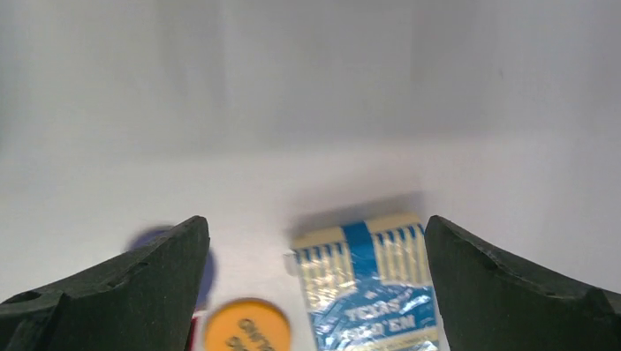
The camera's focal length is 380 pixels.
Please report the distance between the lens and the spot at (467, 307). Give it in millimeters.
The spot at (467, 307) sits about 106 mm away.
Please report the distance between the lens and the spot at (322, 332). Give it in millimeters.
The spot at (322, 332) sits about 195 mm away.
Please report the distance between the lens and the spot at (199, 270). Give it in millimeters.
The spot at (199, 270) sits about 138 mm away.
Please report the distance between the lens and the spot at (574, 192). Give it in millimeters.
The spot at (574, 192) sits about 205 mm away.
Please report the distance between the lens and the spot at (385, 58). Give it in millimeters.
The spot at (385, 58) sits about 179 mm away.
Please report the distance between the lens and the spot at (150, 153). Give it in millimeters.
The spot at (150, 153) sits about 183 mm away.
